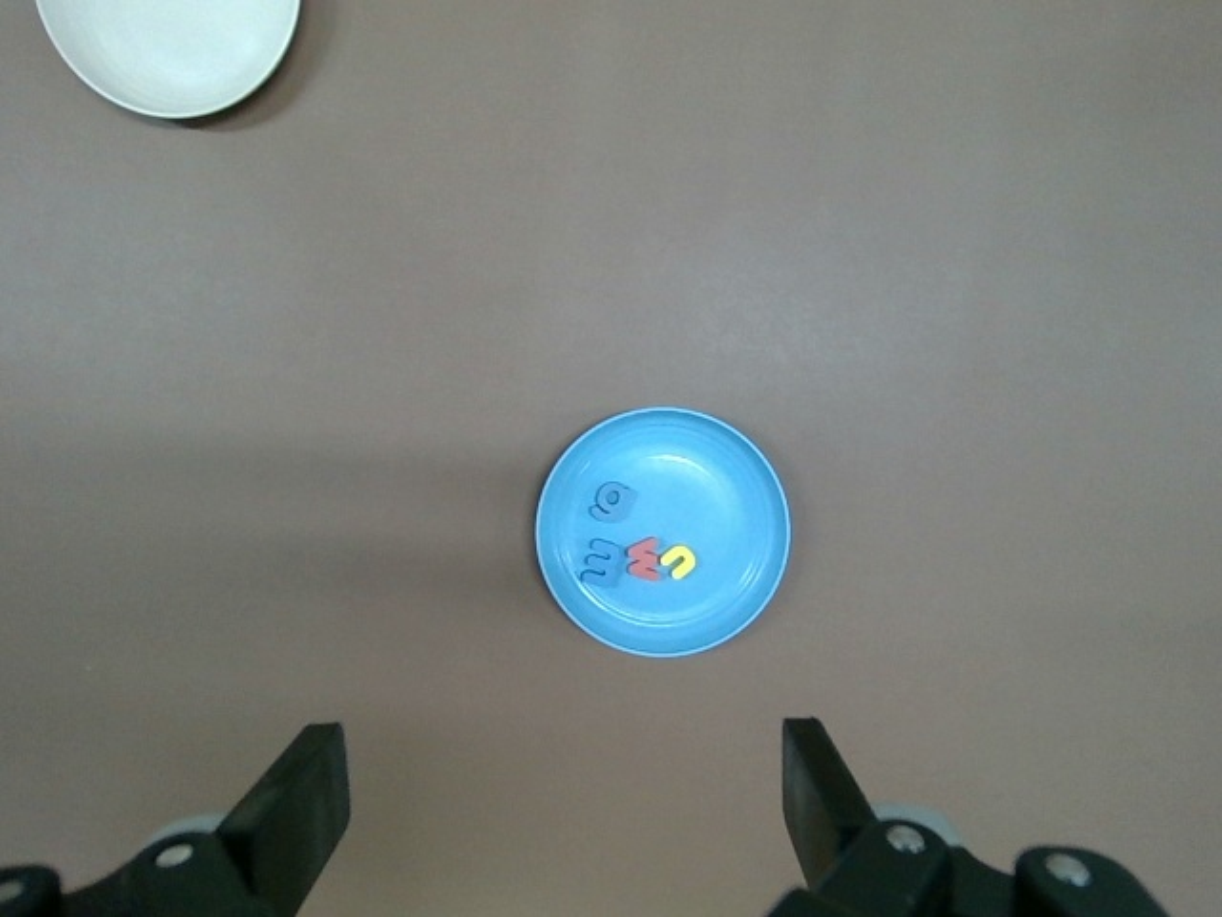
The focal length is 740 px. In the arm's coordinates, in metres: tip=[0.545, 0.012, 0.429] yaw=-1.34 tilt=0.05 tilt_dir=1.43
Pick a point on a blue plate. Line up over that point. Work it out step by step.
Blue plate: pixel (663, 511)
Spot straight below the gripper: (621, 484)
Gap right in the image ≈ 0.034 m
Gap up in the image ≈ -0.022 m
Image right, in the arm's axes = (cos(yaw), sin(yaw)) = (cos(-1.34), sin(-1.34)) = (0.229, -0.973)
Image up, in the arm's axes = (-sin(yaw), cos(yaw)) = (0.973, 0.229)
Move = gap right · image right + gap up · image up = 0.034 · (0.229, -0.973) + (-0.022) · (0.973, 0.229) = (-0.014, -0.038) m
New position = tip + move = (0.545, 0.012) + (-0.014, -0.038) = (0.531, -0.026) m
Distance to move = √((-0.014)² + (-0.038)²) = 0.040 m
Lined up already (within 0.02 m)? 0.040 ≥ 0.02, so no
